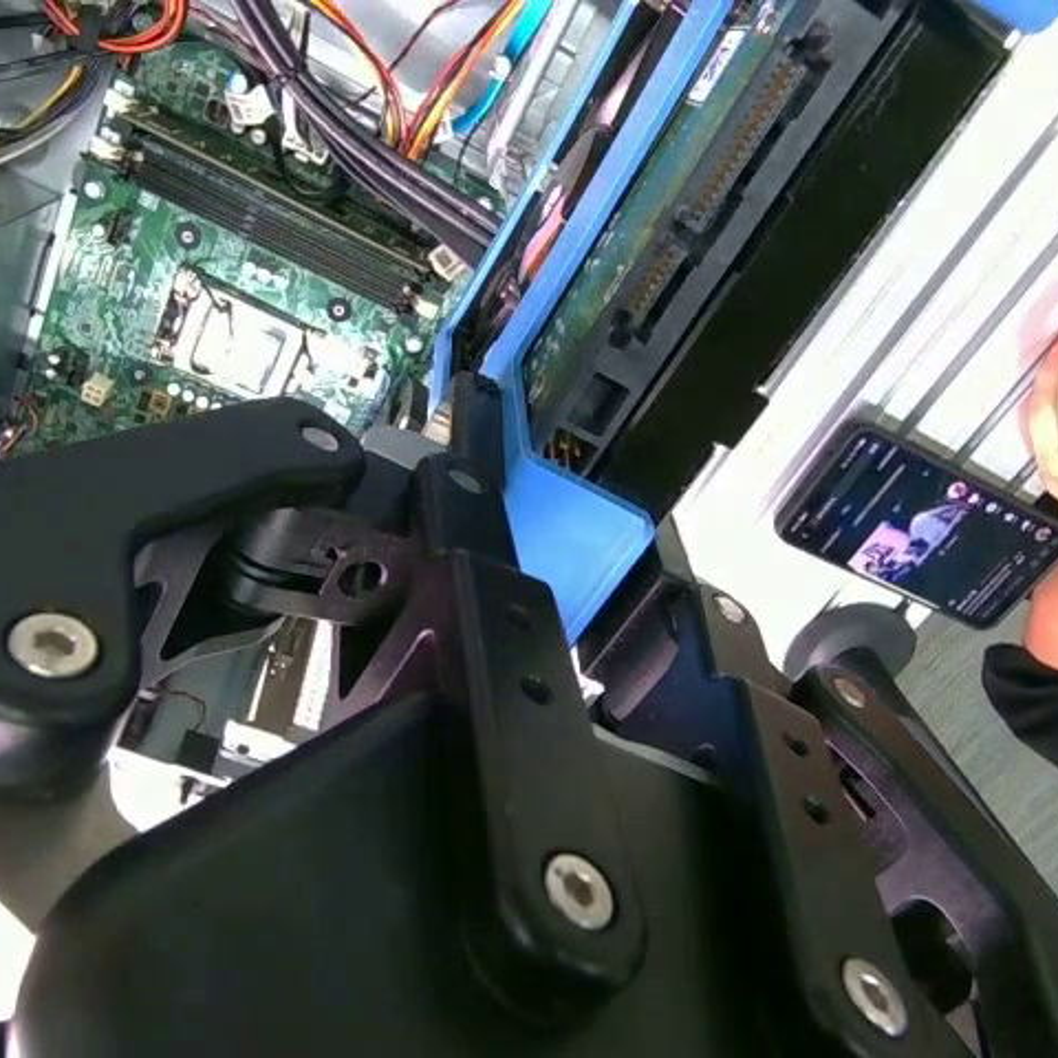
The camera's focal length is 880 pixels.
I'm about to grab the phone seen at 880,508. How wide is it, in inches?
3.1 inches
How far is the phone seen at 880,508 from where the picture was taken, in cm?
47.6 centimeters
